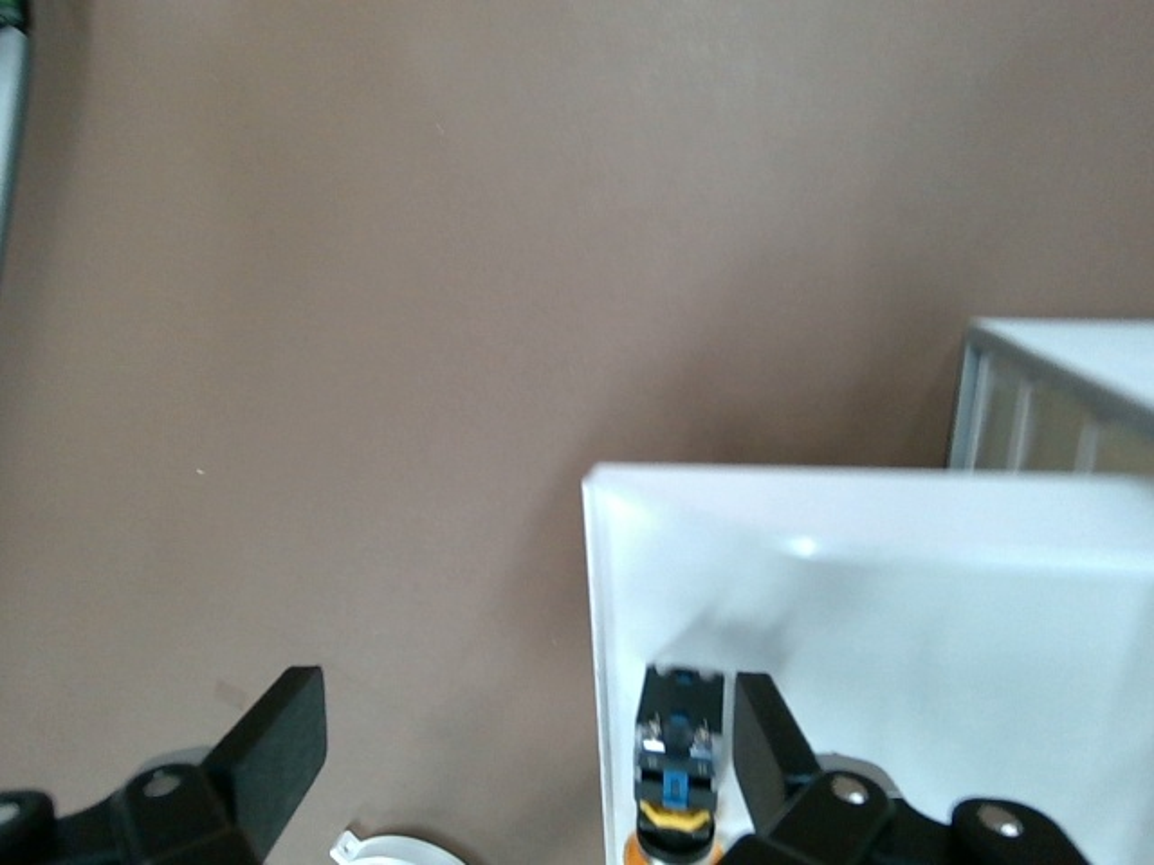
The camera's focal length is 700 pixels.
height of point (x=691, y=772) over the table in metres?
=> 0.240 m
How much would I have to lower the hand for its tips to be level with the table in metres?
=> 0.304 m
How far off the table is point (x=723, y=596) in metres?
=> 0.220 m
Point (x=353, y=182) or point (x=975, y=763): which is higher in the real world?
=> point (x=975, y=763)
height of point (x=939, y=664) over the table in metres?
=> 0.232 m
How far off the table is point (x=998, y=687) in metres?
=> 0.234 m
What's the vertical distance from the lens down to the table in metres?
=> 0.434 m
